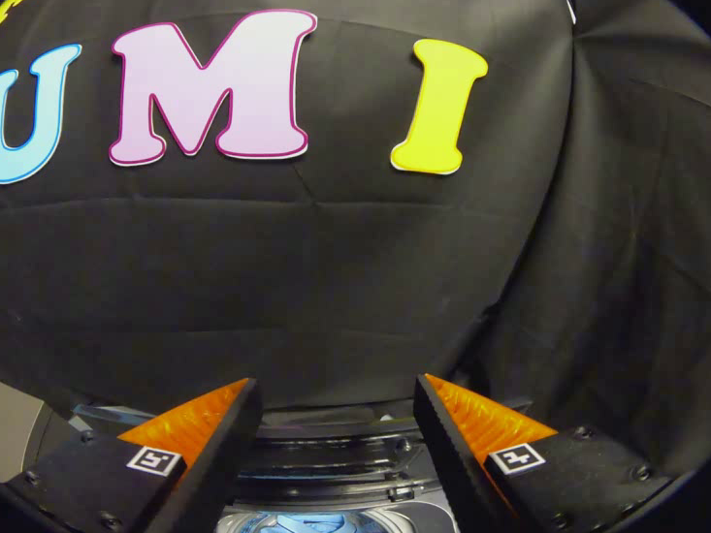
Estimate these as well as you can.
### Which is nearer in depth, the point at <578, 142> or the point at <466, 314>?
the point at <578, 142>

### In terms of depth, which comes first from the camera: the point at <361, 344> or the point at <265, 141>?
the point at <265, 141>

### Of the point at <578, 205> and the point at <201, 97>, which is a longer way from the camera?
the point at <578, 205>

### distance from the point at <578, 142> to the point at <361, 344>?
about 76.5 centimeters

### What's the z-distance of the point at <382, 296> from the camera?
about 70.2 centimeters

